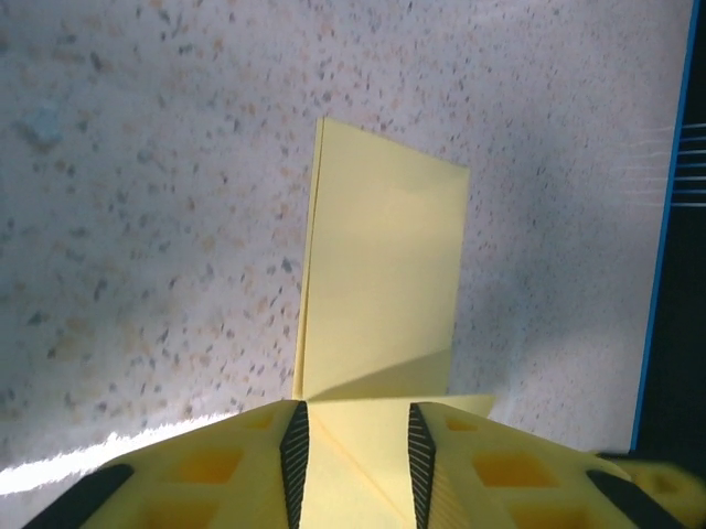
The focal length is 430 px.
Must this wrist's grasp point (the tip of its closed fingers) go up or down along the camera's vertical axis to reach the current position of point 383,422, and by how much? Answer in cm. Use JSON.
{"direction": "down", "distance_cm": 3.4}

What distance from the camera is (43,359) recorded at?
95 millimetres

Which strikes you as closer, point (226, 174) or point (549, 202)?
point (226, 174)

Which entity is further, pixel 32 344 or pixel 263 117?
pixel 263 117

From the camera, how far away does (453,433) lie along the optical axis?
0.074 metres

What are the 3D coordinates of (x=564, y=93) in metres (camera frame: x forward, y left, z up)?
(0.282, -0.140, 0.113)

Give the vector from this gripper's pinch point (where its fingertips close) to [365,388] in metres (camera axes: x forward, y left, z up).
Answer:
(0.081, -0.004, -0.016)

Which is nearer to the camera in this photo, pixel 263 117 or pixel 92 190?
pixel 92 190

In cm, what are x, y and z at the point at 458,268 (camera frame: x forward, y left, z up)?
(21.2, -5.2, -0.2)

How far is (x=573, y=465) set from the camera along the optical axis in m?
0.064

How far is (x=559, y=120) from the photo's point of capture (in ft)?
0.922

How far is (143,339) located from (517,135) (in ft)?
0.717

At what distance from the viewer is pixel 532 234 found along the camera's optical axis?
0.270 metres

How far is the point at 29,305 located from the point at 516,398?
0.272 m

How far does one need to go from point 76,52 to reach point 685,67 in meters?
0.694

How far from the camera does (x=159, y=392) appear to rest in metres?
0.114

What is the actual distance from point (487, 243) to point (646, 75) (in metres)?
0.340

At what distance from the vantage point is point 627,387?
1.666ft

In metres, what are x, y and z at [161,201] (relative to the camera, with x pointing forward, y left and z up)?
(0.110, 0.049, 0.016)

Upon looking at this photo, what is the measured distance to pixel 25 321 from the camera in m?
0.092

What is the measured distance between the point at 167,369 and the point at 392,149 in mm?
112

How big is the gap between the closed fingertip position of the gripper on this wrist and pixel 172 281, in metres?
0.061

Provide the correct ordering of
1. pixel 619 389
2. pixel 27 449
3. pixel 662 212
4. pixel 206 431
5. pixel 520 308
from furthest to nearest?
pixel 662 212
pixel 619 389
pixel 520 308
pixel 27 449
pixel 206 431

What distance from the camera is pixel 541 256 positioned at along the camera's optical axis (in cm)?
28.3

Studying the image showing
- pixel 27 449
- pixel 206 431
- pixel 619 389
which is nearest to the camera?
pixel 206 431

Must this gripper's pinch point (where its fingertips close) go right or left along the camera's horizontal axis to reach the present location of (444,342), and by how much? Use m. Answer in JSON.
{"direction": "right", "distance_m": 0.043}

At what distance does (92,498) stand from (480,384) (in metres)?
0.218
